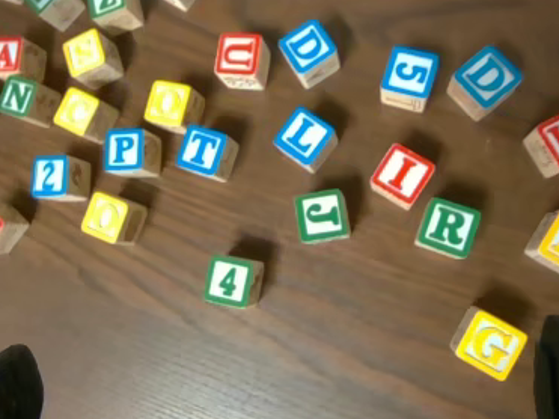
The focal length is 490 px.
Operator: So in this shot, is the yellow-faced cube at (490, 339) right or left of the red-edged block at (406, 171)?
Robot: Right
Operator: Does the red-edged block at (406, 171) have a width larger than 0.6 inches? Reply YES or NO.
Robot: YES
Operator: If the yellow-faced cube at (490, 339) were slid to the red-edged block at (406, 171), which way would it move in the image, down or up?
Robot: Up
